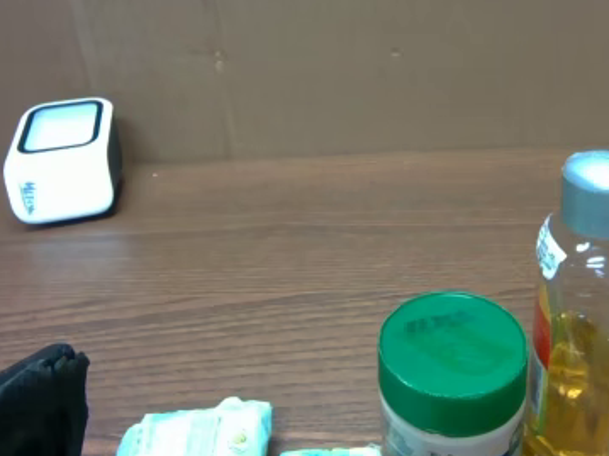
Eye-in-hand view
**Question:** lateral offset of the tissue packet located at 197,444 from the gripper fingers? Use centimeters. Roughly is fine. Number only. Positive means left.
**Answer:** 8

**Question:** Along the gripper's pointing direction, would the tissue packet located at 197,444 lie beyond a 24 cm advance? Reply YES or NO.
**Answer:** NO.

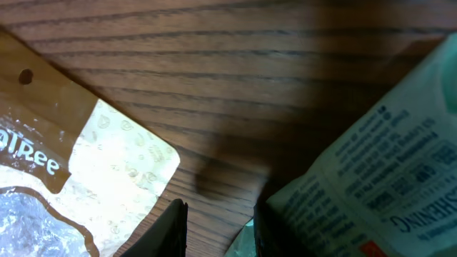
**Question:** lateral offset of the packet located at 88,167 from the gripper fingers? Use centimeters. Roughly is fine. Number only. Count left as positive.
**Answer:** 7

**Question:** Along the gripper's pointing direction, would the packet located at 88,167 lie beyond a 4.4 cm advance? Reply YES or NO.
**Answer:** NO.

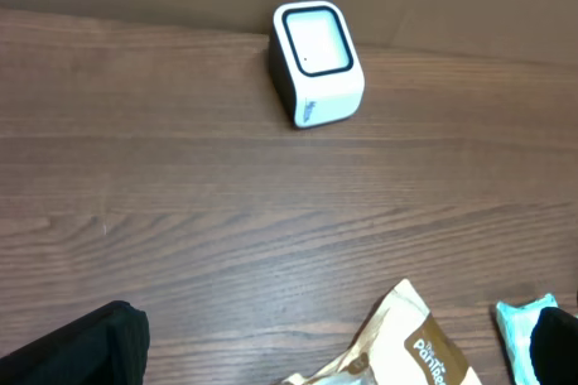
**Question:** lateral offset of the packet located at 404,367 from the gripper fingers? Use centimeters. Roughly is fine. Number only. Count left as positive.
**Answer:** -7

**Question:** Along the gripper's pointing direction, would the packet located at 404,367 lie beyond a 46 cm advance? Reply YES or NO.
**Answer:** NO.

